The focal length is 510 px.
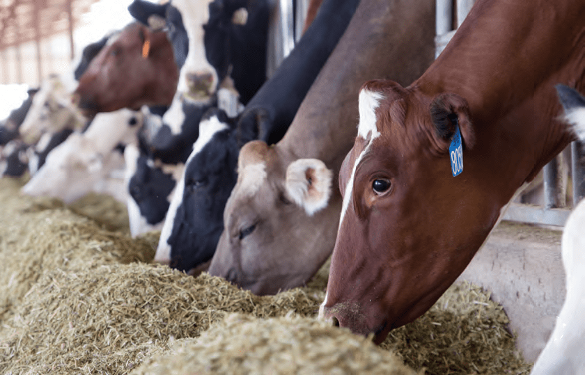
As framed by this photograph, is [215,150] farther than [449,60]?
Yes

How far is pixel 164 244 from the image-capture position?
348cm

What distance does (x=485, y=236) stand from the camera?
5.65ft

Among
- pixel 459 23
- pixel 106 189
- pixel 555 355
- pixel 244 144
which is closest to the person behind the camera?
pixel 555 355

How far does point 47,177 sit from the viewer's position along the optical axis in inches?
261

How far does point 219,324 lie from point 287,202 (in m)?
1.49

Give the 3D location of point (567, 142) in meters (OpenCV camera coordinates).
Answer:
(1.02, -0.17, 1.88)

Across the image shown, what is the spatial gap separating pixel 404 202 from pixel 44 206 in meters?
5.04

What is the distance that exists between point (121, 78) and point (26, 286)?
13.0 feet

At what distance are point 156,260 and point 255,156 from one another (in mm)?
1161

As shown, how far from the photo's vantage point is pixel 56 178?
21.8ft

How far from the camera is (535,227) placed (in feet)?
8.32

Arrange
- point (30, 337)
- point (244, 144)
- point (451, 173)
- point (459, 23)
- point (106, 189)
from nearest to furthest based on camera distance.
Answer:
point (451, 173), point (30, 337), point (459, 23), point (244, 144), point (106, 189)

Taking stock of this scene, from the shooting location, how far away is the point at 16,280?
9.84 ft

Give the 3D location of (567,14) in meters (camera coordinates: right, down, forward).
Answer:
(0.97, -0.61, 1.79)

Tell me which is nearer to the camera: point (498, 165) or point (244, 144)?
point (498, 165)

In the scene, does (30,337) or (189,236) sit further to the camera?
(189,236)

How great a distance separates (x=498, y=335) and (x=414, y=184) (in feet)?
3.14

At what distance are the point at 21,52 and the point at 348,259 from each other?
905 inches

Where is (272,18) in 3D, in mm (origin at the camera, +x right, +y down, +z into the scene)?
(-202, -1724, 5172)

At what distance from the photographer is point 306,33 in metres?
3.37

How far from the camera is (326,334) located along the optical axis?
97 centimetres

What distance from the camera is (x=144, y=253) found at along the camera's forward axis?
3584 mm
